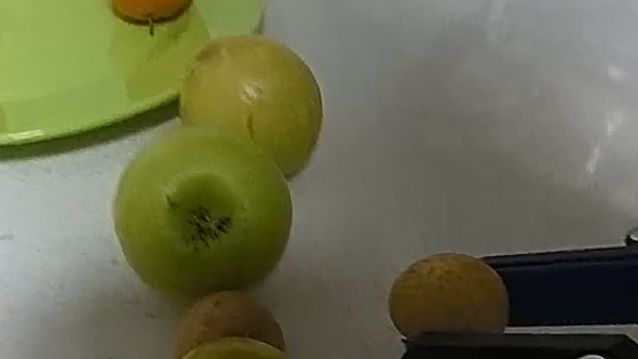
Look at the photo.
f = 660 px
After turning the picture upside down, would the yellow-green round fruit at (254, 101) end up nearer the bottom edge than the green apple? yes
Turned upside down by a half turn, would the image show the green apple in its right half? yes
